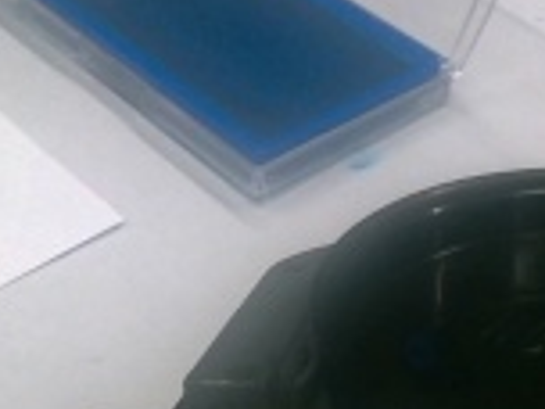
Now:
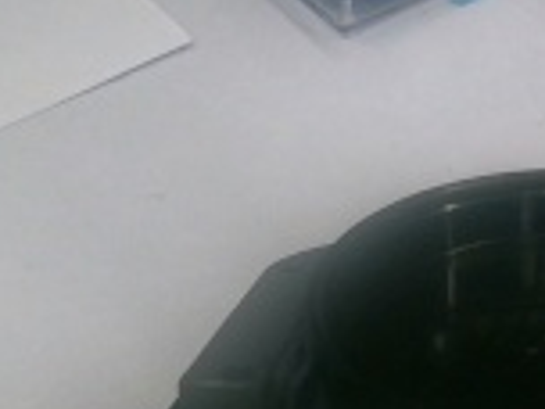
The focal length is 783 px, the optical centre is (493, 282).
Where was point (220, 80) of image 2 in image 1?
[150, 252]
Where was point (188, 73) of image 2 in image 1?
[121, 248]
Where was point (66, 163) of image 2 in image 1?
[14, 336]
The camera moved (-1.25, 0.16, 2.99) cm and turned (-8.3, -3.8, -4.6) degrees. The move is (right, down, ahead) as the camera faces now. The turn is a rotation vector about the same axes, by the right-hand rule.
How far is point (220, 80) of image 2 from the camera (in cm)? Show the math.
Same point in image 1: (150, 252)
Lens distortion: small
With the camera's turn undone = (150, 252) rotated by (8.3, 3.8, 4.6) degrees = (213, 114)
Parallax in y = 114 - 80 = 34 px
Pixels from centre = 114 - 282 = -168 px
Depth = (focal length × move down - pixels from centre × move ahead) / parallax = (783 × 0.16 - (-168) × 2.99) / 34 = (125.28 - (-502.32)) / 34 = 627.6 / 34 = 18.5 cm
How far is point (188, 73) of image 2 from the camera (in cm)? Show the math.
Same point in image 1: (121, 248)
Lens distortion: small
With the camera's turn undone = (121, 248) rotated by (8.3, 3.8, 4.6) degrees = (185, 108)
Parallax in y = 108 - 73 = 35 px
Pixels from centre = 108 - 282 = -174 px
Depth = (focal length × move down - pixels from centre × move ahead) / parallax = (783 × 0.16 - (-174) × 2.99) / 35 = (125.28 - (-520.26)) / 35 = 645.54 / 35 = 18.4 cm
